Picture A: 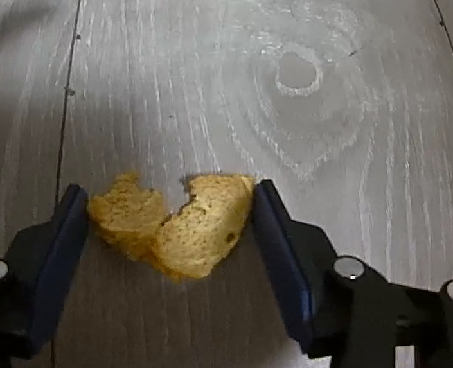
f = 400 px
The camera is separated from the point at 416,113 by 0.143 meters.
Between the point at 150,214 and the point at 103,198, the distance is 0.017 meters.
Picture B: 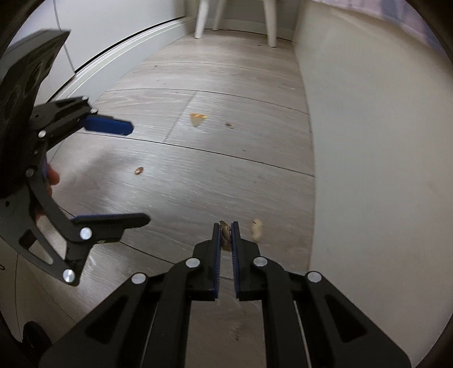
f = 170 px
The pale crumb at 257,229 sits 0.221 meters from the camera.
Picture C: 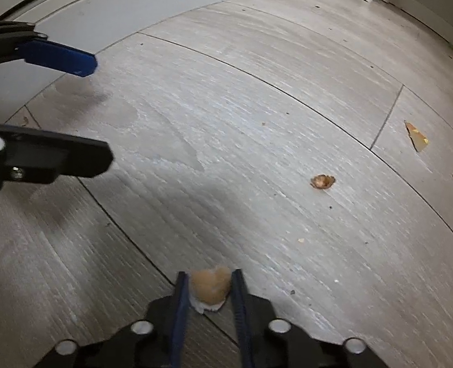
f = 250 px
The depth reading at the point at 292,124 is 0.194 meters.
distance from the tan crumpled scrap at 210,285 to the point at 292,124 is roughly 0.138 meters
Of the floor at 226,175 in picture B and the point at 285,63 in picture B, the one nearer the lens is the floor at 226,175 in picture B.
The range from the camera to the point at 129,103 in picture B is 0.340 meters.
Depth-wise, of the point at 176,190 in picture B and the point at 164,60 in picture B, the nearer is the point at 176,190 in picture B.
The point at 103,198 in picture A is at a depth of 0.121 meters.
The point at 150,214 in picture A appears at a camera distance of 0.119 meters.
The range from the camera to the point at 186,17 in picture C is 0.292 meters.
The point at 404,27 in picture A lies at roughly 0.151 meters from the camera.
